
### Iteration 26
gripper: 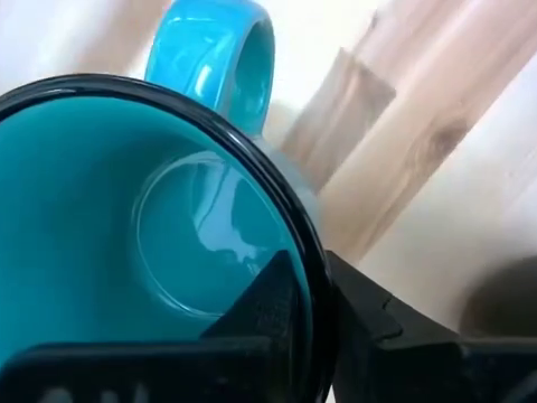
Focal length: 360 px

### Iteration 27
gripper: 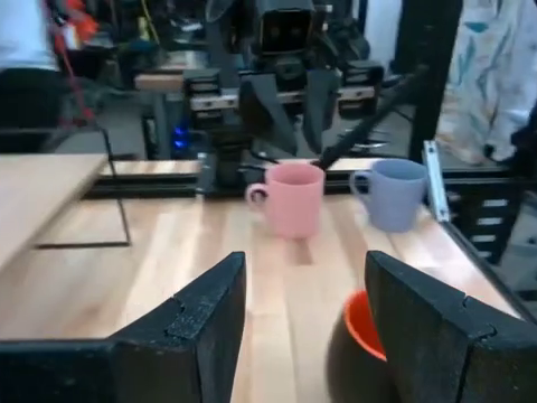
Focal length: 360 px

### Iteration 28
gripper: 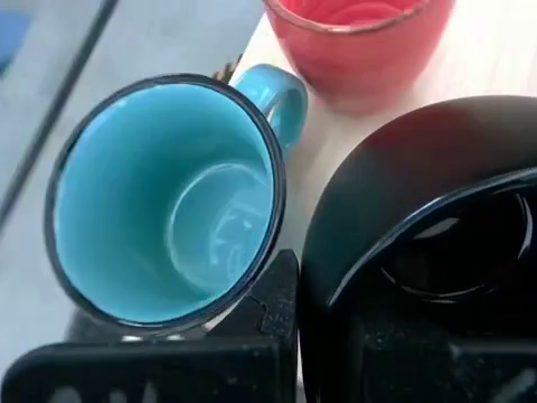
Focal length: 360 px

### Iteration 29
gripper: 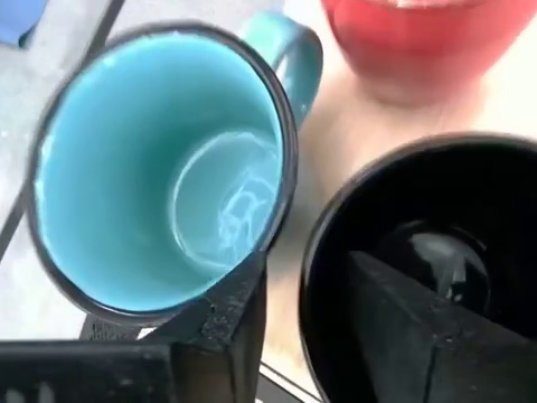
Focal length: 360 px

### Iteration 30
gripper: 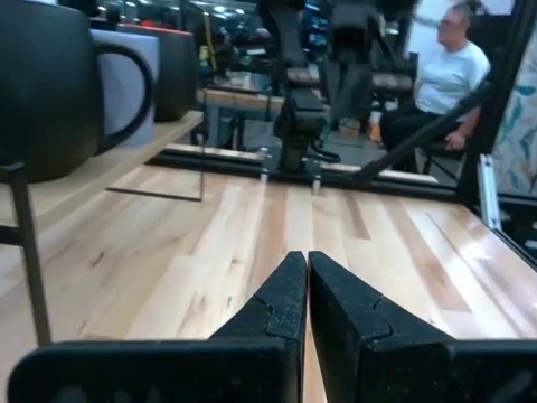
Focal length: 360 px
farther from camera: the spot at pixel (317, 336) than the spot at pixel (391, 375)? yes
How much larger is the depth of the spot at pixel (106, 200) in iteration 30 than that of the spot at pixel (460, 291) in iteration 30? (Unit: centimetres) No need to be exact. 13 cm
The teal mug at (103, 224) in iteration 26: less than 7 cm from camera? no
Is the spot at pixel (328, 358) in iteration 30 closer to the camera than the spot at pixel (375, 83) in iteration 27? yes
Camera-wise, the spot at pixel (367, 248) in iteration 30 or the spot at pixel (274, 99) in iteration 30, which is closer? the spot at pixel (367, 248) in iteration 30
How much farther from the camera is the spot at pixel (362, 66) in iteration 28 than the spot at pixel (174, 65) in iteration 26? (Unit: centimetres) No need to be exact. 6 cm
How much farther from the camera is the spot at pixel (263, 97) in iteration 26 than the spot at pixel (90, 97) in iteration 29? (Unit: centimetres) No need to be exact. 4 cm
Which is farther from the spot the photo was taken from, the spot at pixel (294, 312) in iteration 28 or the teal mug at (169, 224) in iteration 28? the teal mug at (169, 224) in iteration 28
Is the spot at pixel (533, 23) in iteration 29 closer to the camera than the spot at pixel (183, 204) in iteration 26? no
